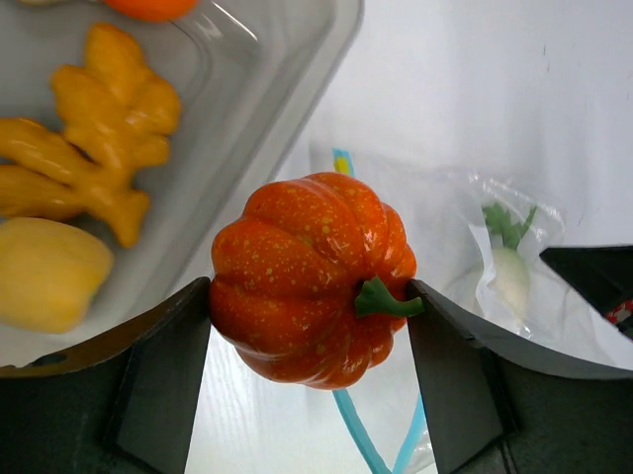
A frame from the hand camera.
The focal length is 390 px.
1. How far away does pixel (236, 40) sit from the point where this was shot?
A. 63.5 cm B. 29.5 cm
B
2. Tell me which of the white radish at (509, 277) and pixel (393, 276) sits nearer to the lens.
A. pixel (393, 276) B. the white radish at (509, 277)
A
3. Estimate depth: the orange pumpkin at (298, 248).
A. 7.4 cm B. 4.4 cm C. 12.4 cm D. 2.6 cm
C
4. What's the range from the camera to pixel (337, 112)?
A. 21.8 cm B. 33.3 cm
B
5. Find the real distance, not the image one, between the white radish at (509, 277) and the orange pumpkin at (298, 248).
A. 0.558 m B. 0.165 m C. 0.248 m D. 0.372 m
D
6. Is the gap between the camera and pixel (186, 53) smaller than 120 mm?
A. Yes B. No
B
